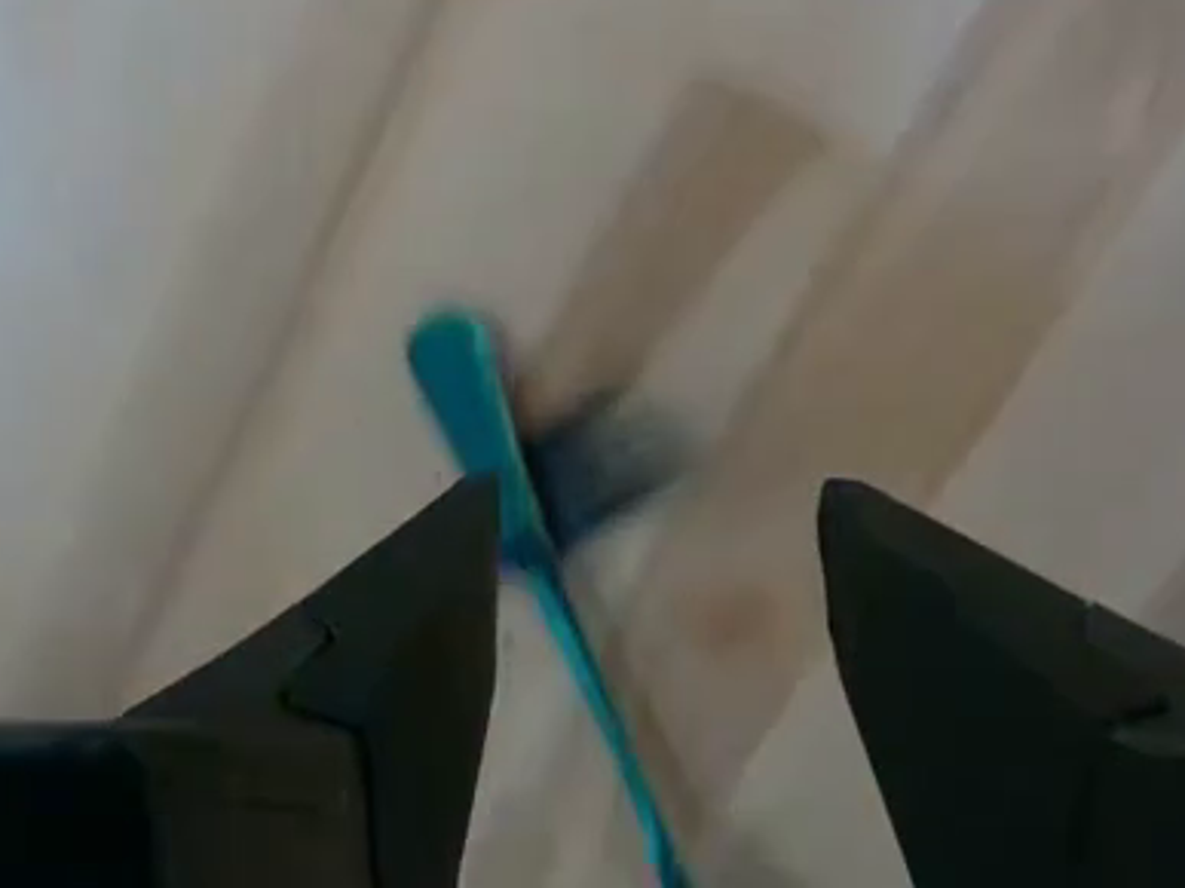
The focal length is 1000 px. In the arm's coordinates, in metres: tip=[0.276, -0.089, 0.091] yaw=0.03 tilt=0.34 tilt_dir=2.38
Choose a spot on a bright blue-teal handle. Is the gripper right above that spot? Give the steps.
Bright blue-teal handle: pixel (451, 347)
Where the gripper would land: (741, 385)
Error right in the image ≈ -0.064 m
Error up in the image ≈ 0.006 m
Image right, in the arm's axes = (cos(yaw), sin(yaw)) = (cos(0.03), sin(0.03)) = (1.000, 0.030)
Image up, in the arm's axes = (-sin(yaw), cos(yaw)) = (-0.030, 1.000)
Move = error right * image right + error up * image up = -0.064 * (1.000, 0.030) + 0.006 * (-0.030, 1.000) = (-0.064, 0.004) m
Goal = tip + move = (0.276, -0.089) + (-0.064, 0.004) = (0.212, -0.085) m
Length of the move = sqrt((-0.064)^2 + 0.004^2) = 0.064 m
Lined up (within 0.02 m)? 0.064 >= 0.02, so no
